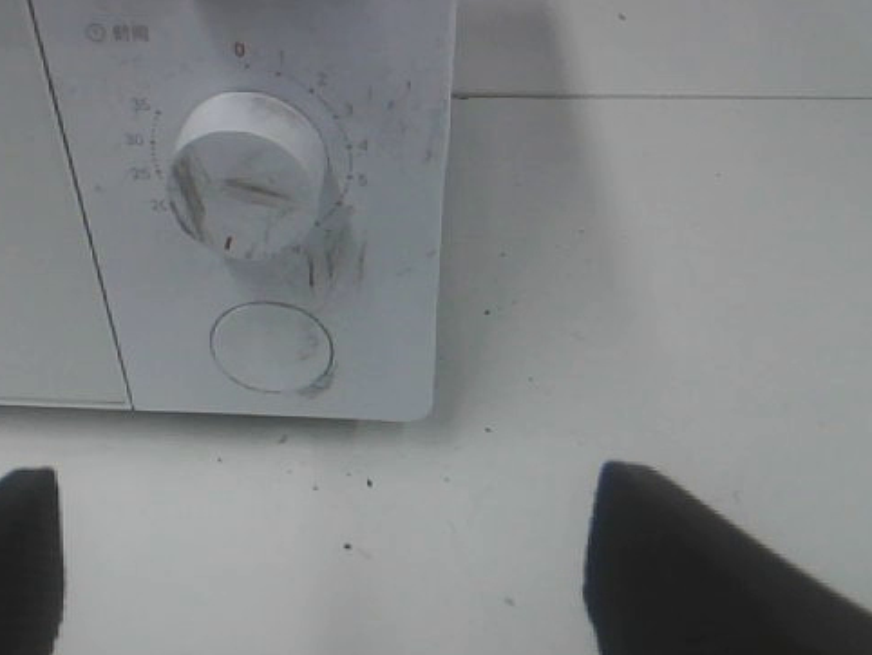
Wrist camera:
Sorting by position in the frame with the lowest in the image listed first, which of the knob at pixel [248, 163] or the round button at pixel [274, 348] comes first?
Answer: the round button
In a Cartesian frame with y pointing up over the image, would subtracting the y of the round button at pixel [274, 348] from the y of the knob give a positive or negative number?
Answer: positive
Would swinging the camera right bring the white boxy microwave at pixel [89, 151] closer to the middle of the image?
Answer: no
